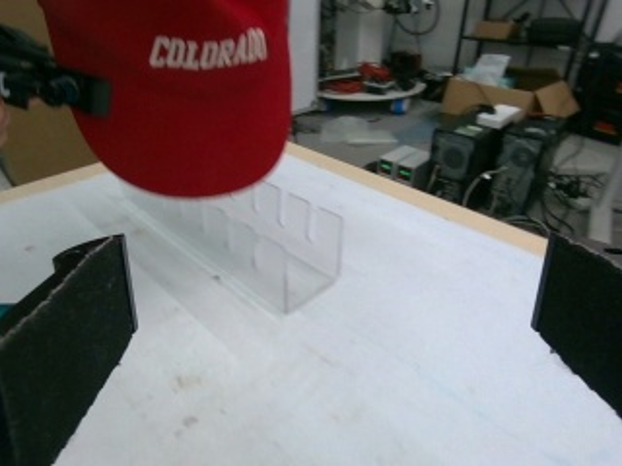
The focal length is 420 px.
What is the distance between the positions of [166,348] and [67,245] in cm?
19.7

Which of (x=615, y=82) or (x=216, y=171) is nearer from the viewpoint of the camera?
(x=216, y=171)

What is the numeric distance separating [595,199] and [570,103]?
912 millimetres

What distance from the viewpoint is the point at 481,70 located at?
2559 millimetres

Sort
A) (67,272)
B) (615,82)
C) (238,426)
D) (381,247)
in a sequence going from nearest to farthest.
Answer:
1. (67,272)
2. (238,426)
3. (381,247)
4. (615,82)

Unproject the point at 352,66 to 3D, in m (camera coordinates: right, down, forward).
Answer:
(0.296, -1.200, 3.062)

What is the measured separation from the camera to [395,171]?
1.913m

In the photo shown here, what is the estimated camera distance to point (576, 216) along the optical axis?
5.726 feet

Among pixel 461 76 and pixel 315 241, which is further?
pixel 461 76

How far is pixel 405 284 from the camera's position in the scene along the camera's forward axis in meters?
0.383

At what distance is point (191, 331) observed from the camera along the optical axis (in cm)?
32.8

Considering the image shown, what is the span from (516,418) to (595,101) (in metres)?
2.795

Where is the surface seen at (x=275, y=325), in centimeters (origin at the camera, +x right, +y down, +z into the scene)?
(-2.9, 7.4, 33.7)

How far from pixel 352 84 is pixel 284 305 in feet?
9.483

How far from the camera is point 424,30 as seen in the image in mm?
3253

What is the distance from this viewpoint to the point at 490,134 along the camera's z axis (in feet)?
5.270

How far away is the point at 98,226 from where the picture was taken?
457 mm
